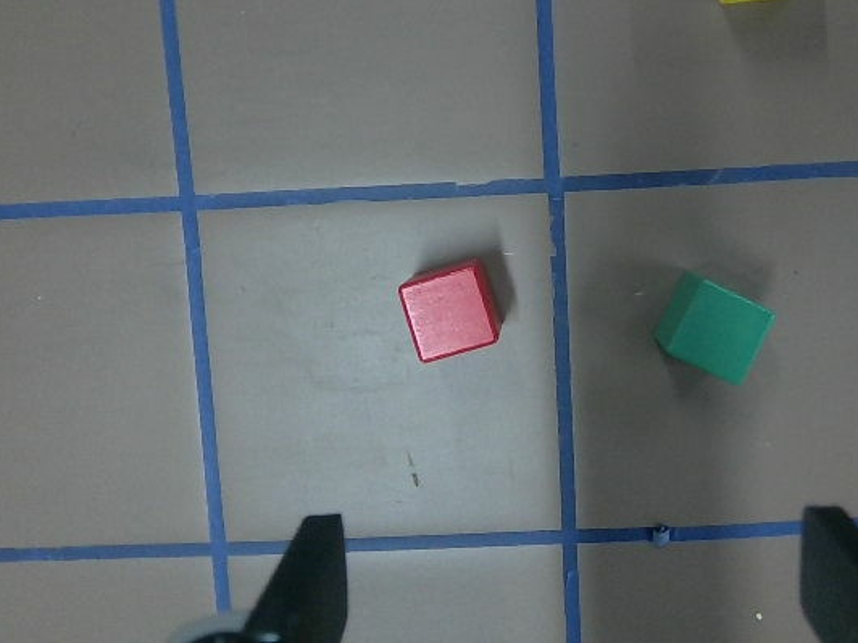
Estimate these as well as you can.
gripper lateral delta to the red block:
0.050 meters left
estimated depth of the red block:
0.440 meters
